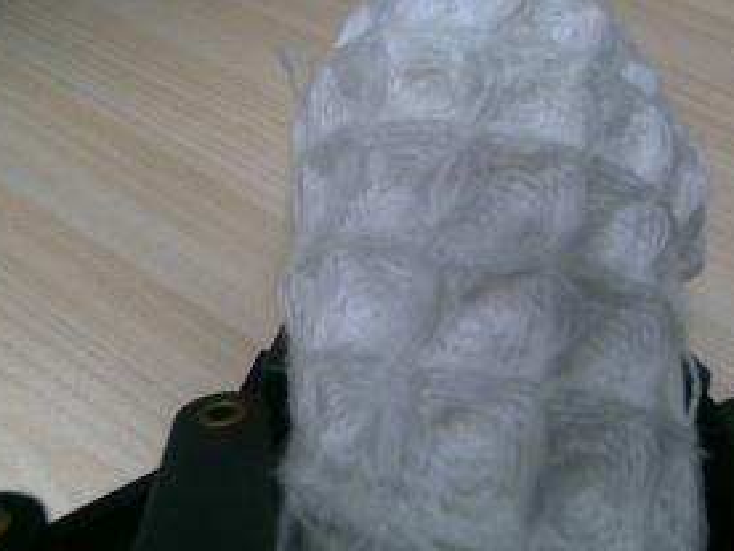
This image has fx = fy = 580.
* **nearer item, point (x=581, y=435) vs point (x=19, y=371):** Point (x=581, y=435).
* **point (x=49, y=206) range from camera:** 5.6 inches.
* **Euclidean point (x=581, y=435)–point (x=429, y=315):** 0.8 inches.
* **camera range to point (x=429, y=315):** 2.5 inches.
